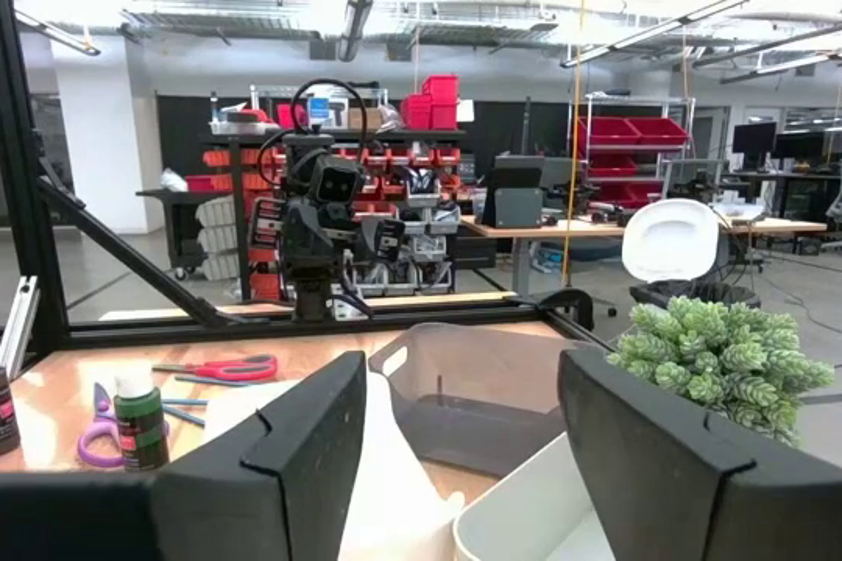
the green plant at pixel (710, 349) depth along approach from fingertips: 9.2 inches
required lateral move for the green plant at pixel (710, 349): right
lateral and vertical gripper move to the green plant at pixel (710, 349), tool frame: right by 8.3 inches, down by 4.7 inches
